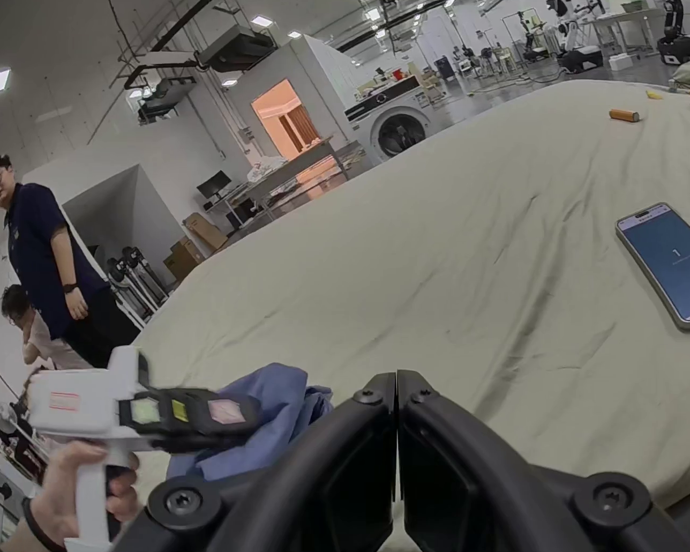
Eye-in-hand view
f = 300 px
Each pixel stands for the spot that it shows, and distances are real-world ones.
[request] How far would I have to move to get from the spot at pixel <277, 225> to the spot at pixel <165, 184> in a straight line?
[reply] 557 centimeters
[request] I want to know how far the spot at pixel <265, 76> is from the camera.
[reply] 614 centimeters
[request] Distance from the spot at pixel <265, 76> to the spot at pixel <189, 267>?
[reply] 468 centimeters
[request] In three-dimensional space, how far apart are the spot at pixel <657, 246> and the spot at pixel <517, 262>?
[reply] 16 centimeters
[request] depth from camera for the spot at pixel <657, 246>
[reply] 18 centimeters
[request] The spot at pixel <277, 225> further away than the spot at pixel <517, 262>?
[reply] Yes
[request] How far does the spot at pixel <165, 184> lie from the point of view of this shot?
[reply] 537 centimeters
